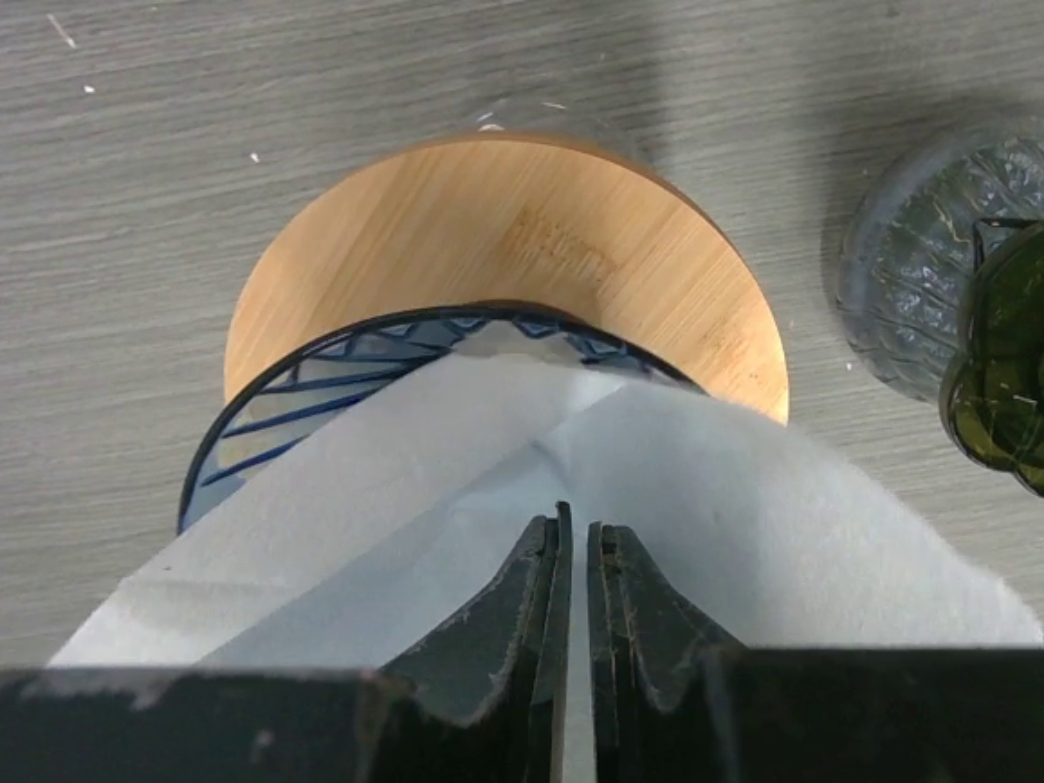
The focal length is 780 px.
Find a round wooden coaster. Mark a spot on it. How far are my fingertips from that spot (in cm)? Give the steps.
Where the fingertips would meet: pixel (581, 531), depth: about 14.9 cm
Round wooden coaster: pixel (489, 215), depth: about 14.3 cm
Ahead = object depth - fingertip depth = 14.3 - 14.9 = -0.6 cm
Right of the fingertips: about -1.7 cm
Down from the fingertips: about -5.9 cm
Straight-line distance = sqrt(ahead^2 + right^2 + down^2) = sqrt((-0.6)^2 + (-1.7)^2 + (-5.9)^2) = 6.2 cm
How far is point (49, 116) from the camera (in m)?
0.267
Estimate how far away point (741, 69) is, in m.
0.265
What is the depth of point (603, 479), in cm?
14.5
